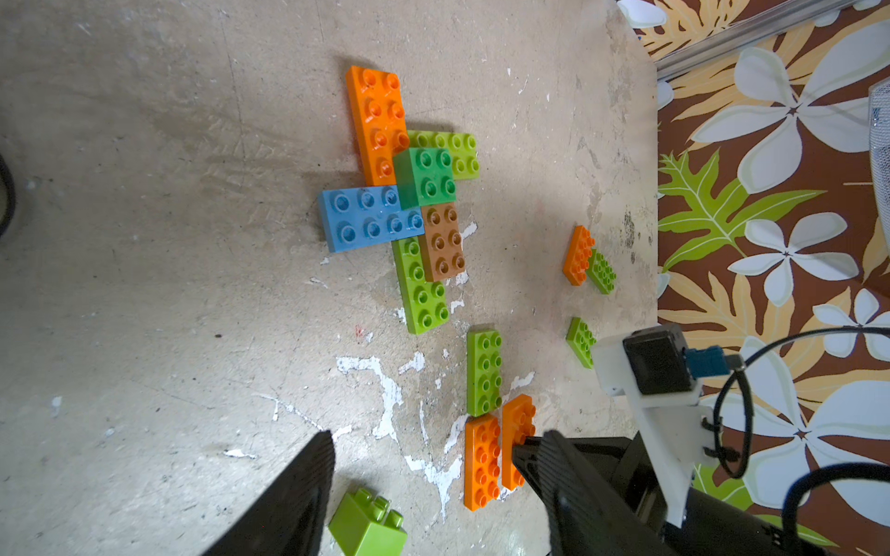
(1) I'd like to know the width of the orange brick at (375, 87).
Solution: To fit around the orange brick at (375, 87), the fingers should spread 3.2 cm.
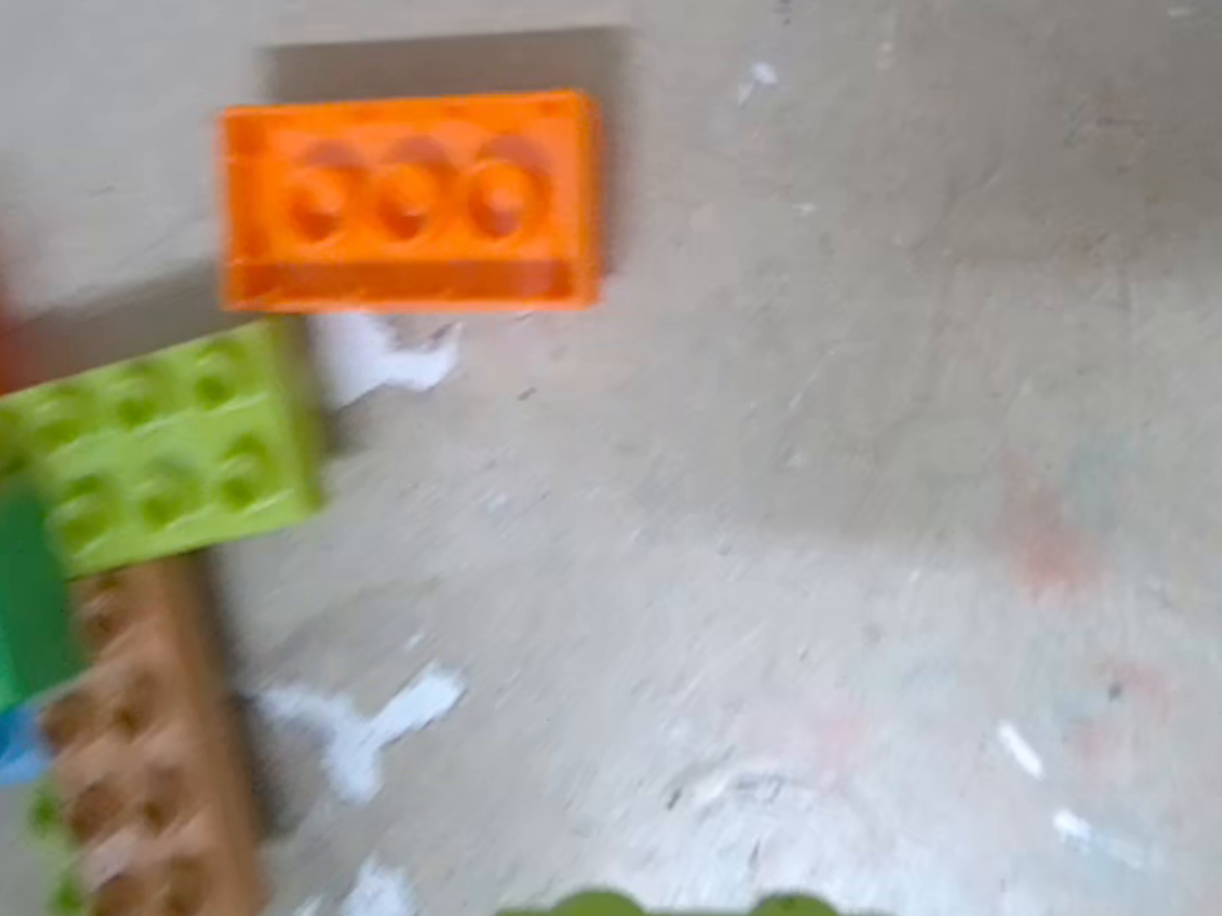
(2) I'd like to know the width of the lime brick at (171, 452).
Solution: To fit around the lime brick at (171, 452), the fingers should spread 3.2 cm.
